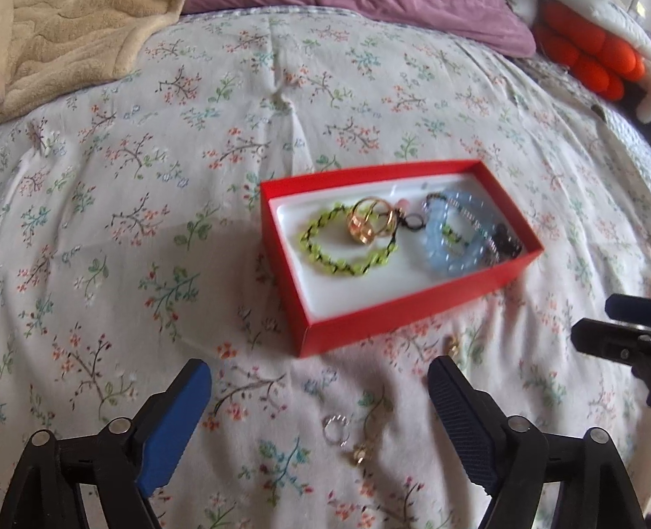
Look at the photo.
How far does the camera sit from the red jewelry box at [410, 302] in cm?
15.8
How far does the camera sit from point [243, 250] in cm?
21.3
How far does the camera sit from point [241, 445] in cm?
15.0
How far does the camera sit from point [329, 143] in cm?
28.2
How far does the camera sit from point [287, 84] in cm?
31.2
How far does the camera sit from point [514, 312] in cm?
21.7
What depth would a depth sensor at the camera report for point [217, 81] in cm?
30.4
